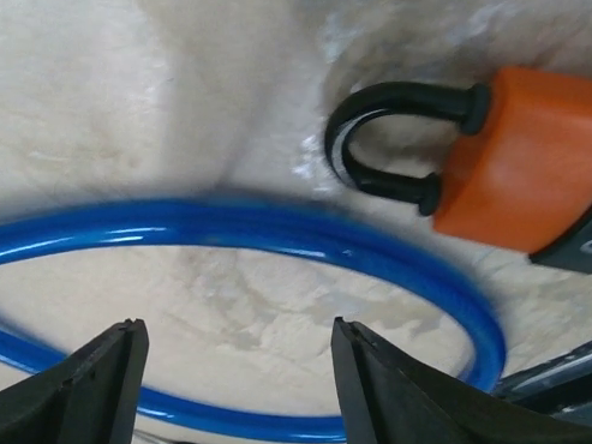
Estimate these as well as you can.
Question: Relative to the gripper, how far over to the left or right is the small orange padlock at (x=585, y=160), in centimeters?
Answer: Right by 6.8 centimeters.

